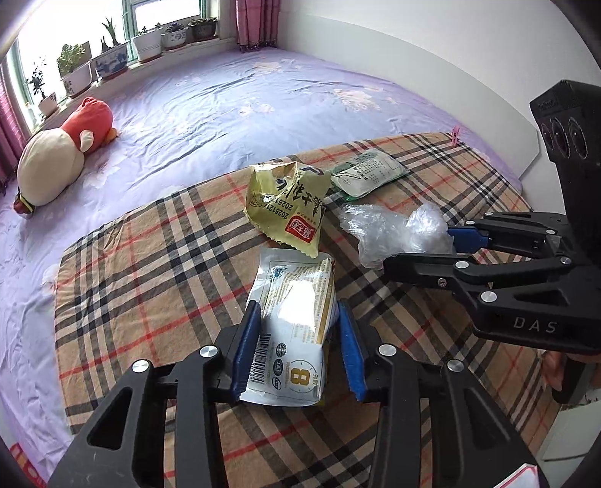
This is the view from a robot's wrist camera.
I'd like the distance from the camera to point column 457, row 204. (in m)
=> Close to 0.196 m.
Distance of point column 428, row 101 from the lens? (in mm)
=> I'd say 901 mm.
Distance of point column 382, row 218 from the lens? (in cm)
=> Roughly 12.4 cm from the viewpoint.
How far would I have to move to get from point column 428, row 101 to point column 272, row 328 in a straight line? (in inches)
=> Roughly 50.8 in.
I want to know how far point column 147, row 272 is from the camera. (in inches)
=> The camera is 5.6 in from point column 147, row 272.
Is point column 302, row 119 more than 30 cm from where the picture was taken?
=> yes
